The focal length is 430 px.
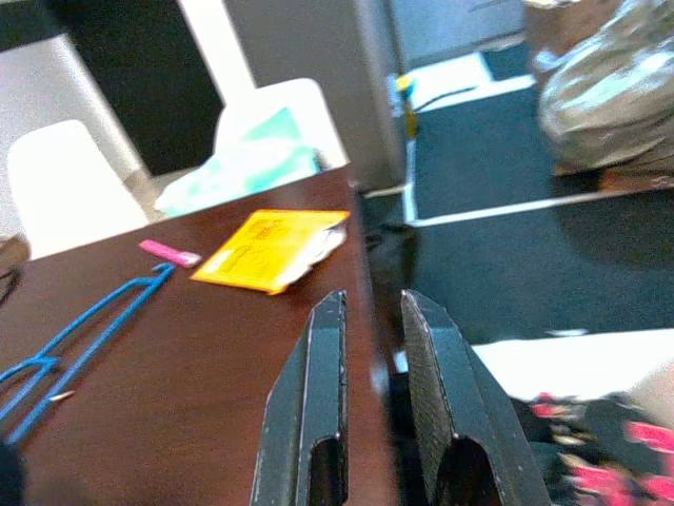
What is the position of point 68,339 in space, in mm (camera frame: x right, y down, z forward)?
(-267, 89, 434)

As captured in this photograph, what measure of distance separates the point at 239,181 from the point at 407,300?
70.2cm

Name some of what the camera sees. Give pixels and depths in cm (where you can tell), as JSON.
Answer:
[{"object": "teal cloth", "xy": [248, 163], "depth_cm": 80.2}, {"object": "blue hanger", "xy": [78, 333]}, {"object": "white chair", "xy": [70, 179]}, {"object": "yellow packet", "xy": [268, 248], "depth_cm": 46.0}]

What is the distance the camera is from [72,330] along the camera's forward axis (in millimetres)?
445

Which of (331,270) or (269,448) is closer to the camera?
(269,448)

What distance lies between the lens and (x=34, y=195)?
124.4 centimetres

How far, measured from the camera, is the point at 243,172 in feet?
2.561

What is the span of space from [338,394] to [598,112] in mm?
1411

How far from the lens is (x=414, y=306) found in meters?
0.098

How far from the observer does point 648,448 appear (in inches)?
13.83

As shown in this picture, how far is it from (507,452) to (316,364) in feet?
0.111

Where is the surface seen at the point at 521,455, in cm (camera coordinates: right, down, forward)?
(2.8, 3.1, 6.6)

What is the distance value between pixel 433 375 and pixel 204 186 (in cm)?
75.3

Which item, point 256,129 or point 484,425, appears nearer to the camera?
point 484,425

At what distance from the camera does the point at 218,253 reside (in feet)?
1.606

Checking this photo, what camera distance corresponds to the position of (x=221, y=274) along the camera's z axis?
44.7cm

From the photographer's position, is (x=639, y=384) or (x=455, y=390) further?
(x=639, y=384)

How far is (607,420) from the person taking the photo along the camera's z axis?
393 mm
